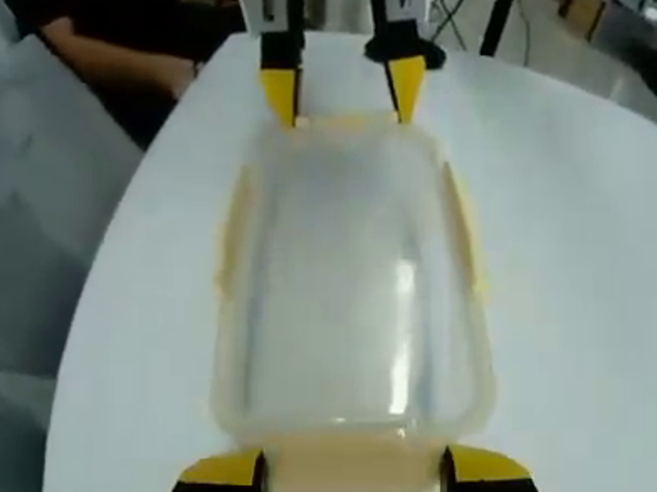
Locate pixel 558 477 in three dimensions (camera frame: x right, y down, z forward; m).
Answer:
(0.141, 0.140, 0.149)

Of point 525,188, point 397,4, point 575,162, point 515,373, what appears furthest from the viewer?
point 575,162

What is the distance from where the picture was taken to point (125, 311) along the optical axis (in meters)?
0.208

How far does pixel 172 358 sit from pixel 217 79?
0.315 meters

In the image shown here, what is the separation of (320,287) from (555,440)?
0.177 metres

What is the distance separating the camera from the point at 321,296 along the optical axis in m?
0.188

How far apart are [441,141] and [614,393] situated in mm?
261

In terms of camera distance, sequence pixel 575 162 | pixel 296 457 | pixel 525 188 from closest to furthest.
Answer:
pixel 296 457 < pixel 525 188 < pixel 575 162

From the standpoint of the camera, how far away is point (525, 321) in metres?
0.210

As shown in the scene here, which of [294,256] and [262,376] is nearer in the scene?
[262,376]

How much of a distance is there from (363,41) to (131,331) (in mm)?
448

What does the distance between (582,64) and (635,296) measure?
11.411 feet

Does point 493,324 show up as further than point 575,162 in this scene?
No

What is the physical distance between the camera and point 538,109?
37.1cm

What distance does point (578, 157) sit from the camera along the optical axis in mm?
323

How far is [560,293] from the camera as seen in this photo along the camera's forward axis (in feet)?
0.732

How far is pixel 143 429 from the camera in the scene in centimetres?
16.7

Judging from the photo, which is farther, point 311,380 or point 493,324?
point 493,324

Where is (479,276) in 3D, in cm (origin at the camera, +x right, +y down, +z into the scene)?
(10.4, 2.0, 22.9)

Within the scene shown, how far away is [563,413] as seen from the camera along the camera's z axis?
0.567 ft

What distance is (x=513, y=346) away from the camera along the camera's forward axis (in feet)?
0.657

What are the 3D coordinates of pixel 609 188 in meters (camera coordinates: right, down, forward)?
(0.305, -0.072, 0.299)
